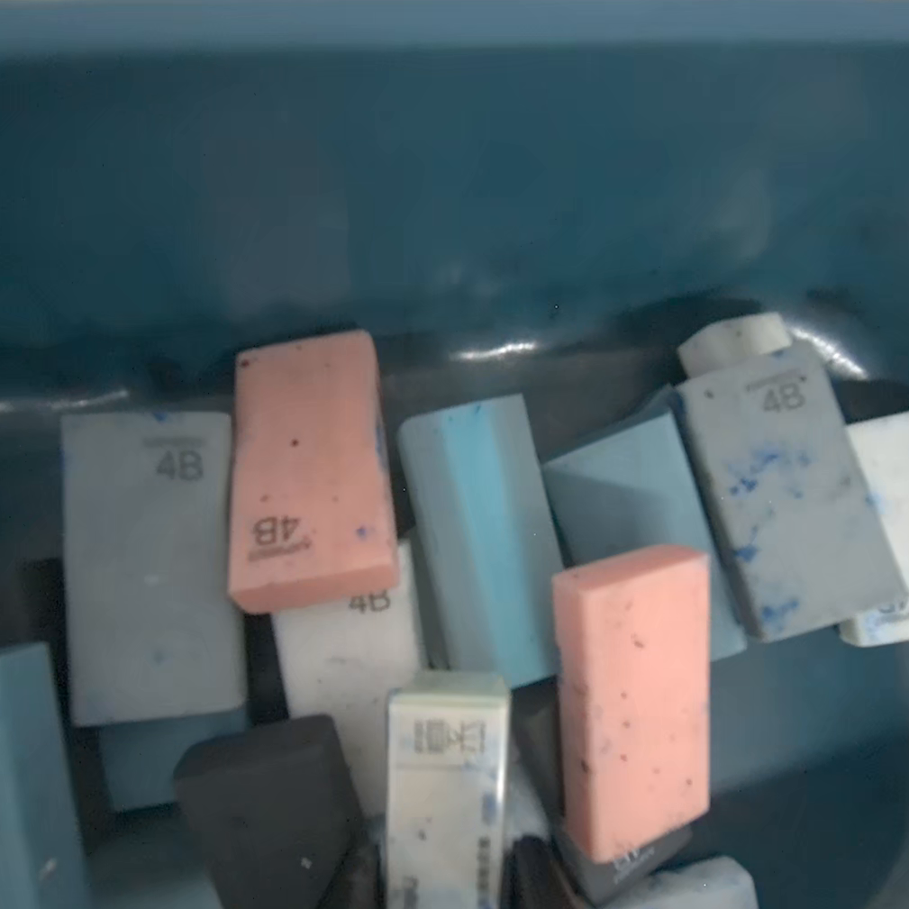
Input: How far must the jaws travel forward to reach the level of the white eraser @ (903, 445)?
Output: 0.056 meters.
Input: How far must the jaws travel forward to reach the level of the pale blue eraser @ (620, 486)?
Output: 0.035 meters.
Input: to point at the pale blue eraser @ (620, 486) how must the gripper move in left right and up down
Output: 0.030 meters right and 0.044 meters up.
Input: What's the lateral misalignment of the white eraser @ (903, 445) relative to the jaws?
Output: 0.094 meters right.
